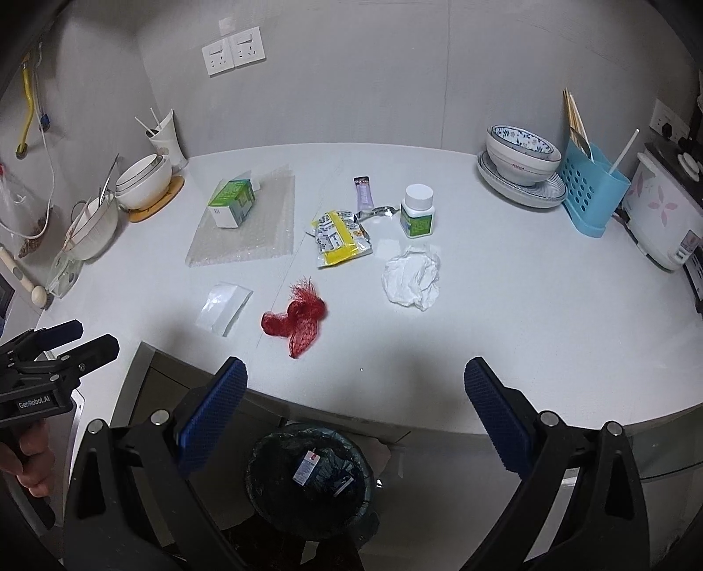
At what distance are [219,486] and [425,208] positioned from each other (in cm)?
81.7

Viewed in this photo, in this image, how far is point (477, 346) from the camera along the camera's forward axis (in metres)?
0.274

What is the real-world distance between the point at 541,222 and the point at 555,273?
0.117m

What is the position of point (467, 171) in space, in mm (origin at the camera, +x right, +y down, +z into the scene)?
(220, -231, 478)

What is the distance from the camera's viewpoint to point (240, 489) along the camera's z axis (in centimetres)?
61.7

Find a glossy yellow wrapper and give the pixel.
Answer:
(341, 237)

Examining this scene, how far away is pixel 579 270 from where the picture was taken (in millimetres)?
320

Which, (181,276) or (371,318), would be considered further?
(181,276)

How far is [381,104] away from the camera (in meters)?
0.475

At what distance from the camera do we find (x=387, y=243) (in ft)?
1.220

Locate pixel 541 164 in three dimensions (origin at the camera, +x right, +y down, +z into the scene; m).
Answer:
(0.307, -0.203, 0.341)

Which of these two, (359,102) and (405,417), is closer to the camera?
(405,417)

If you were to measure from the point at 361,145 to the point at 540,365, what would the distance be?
55.4 centimetres

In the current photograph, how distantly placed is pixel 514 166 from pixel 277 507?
2.757ft

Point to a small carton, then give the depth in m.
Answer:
[304,468], 0.624 m

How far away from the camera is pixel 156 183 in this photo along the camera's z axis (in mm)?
480

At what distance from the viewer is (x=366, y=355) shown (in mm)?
280

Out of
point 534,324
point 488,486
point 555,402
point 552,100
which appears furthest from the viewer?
point 488,486

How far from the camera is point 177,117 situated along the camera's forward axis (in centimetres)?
54.4

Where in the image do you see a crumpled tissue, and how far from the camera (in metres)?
(411, 281), 0.298 metres
